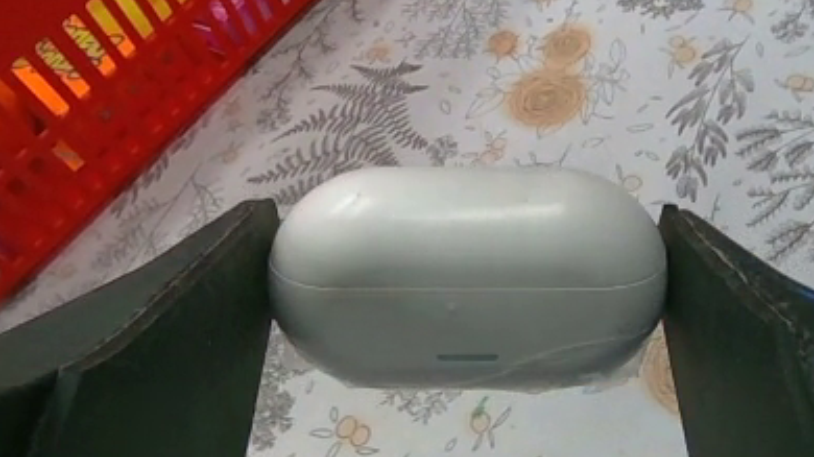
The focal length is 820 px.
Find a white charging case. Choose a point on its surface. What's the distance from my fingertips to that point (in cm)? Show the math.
Where the fingertips would meet: at (470, 225), depth ≈ 14.9 cm
White charging case: at (418, 276), depth ≈ 12.7 cm
Forward = object depth − fingertip depth = 12.7 − 14.9 = -2.2 cm
Right of the fingertips ≈ -0.8 cm
Down from the fingertips ≈ 0.5 cm
Total distance = √(forward² + right² + down²) = √((-2.2)² + (-0.8)² + 0.5²) = 2.4 cm
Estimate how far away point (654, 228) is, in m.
0.135
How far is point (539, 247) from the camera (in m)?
0.127
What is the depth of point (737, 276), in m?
0.108
